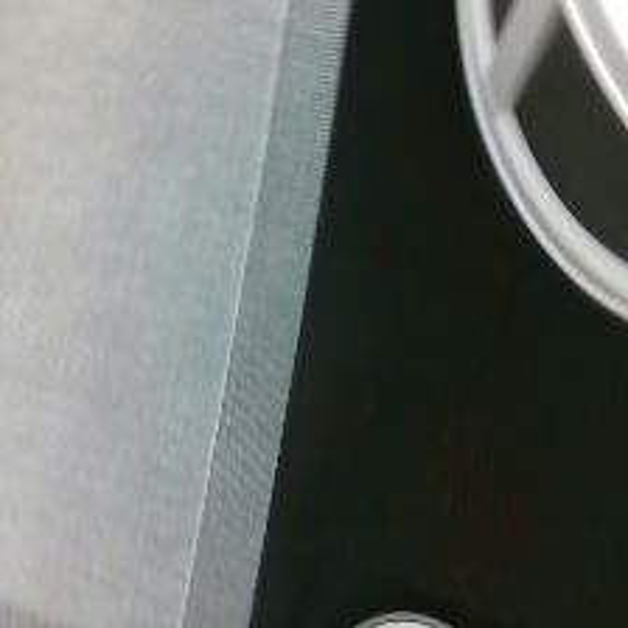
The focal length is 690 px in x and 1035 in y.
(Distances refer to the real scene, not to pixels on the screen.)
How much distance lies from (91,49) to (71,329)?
128 mm

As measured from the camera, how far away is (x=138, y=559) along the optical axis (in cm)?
44.7

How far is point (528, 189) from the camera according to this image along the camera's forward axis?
0.45m

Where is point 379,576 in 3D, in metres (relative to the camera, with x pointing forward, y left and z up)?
(0.443, -0.036, -0.112)

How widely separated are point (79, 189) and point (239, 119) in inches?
4.38

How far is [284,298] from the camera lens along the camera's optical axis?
1.504 feet

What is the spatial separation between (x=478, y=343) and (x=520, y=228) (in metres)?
0.06

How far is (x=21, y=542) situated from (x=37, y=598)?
26mm

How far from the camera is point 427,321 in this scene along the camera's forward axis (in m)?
0.46

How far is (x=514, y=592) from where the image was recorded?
17.40 inches

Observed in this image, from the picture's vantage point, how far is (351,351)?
17.91 inches

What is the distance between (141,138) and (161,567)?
0.19 metres

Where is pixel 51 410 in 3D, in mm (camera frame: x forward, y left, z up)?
(454, 178, -42)

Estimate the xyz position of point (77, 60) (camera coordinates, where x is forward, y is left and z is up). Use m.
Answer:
(0.471, 0.167, 0.115)

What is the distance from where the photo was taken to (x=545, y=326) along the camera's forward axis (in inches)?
17.91

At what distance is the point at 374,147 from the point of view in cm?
46.5

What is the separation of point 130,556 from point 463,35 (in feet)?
1.03

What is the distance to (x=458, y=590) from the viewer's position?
442 millimetres
